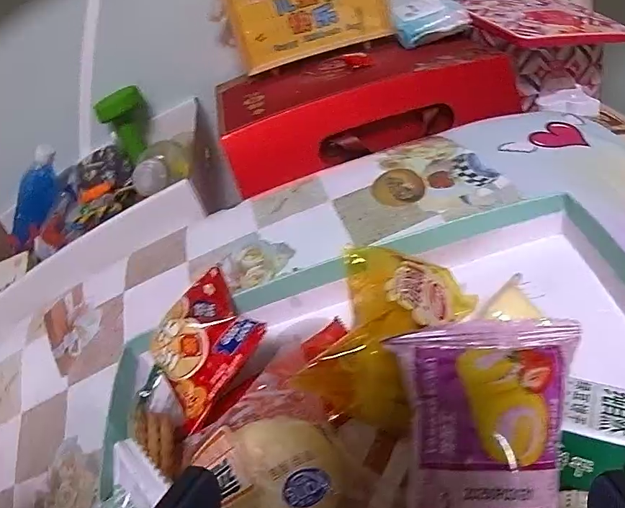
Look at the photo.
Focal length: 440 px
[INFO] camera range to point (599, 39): 42.2 centimeters.
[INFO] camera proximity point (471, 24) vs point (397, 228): Point (397, 228).
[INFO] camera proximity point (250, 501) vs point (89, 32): Point (250, 501).
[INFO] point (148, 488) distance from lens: 13.4 centimeters.
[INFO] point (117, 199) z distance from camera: 56.7 centimeters.
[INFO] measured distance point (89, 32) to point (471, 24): 53.1 centimeters.
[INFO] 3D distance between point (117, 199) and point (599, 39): 65.0 centimeters.
